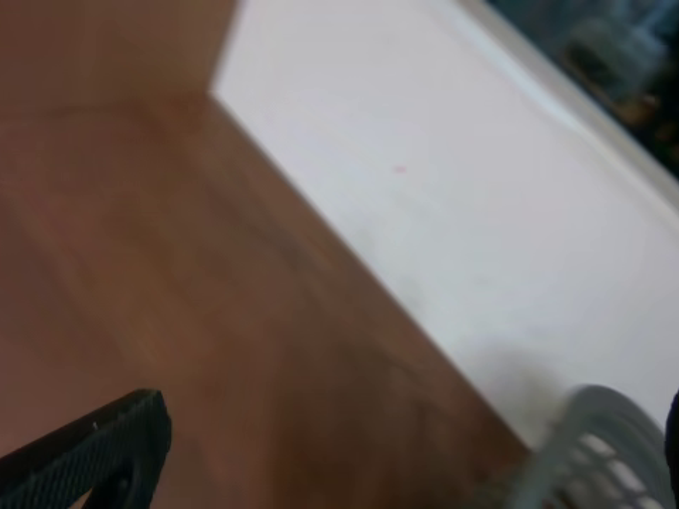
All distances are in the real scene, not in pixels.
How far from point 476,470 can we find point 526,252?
0.966 ft

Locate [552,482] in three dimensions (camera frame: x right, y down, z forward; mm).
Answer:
(139, 150, 286)

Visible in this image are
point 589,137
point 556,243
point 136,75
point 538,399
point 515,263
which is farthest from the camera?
point 136,75

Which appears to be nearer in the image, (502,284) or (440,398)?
(502,284)

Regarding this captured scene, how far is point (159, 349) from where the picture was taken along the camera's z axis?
51.4cm

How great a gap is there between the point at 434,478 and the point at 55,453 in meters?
0.568

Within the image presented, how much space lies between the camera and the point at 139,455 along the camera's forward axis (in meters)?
0.090

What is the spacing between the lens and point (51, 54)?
0.586 metres

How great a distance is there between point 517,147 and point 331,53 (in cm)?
29.1

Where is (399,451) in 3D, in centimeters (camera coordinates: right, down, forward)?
(7.5, 24.3, 55.9)

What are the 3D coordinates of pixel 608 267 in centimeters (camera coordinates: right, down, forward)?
(30.7, 1.5, 49.3)

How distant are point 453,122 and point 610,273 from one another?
0.846 feet

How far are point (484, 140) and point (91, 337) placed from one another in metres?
0.483

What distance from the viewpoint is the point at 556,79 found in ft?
1.621

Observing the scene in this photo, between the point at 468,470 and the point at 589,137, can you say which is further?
the point at 468,470

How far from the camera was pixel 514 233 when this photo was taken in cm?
55.3

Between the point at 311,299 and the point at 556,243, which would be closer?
the point at 556,243

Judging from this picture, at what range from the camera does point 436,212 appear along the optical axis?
2.015 feet

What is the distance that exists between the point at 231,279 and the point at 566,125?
0.441 meters

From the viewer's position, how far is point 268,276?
63.4 centimetres

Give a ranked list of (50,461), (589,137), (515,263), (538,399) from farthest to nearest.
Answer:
1. (538,399)
2. (515,263)
3. (589,137)
4. (50,461)

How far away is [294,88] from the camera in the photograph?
699 mm

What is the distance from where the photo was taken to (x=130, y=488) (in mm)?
89
